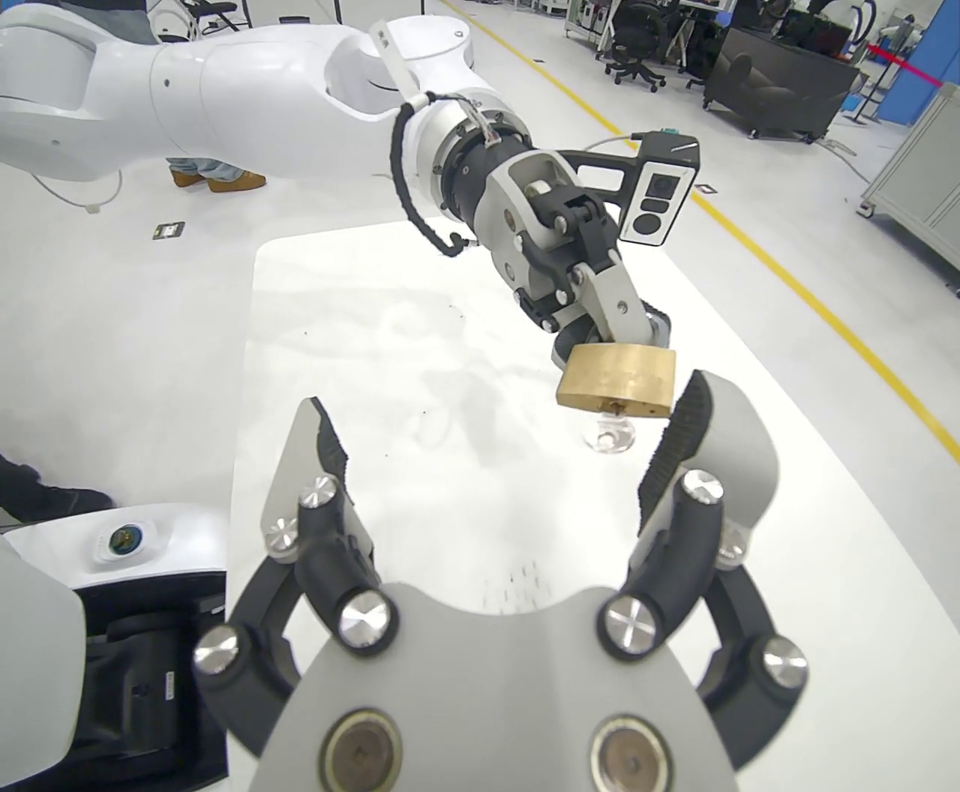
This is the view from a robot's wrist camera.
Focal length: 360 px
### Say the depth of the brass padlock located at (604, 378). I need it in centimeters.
15.3 centimeters.

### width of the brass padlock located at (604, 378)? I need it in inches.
1.2 inches.

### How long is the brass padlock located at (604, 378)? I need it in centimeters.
4.5 centimeters.

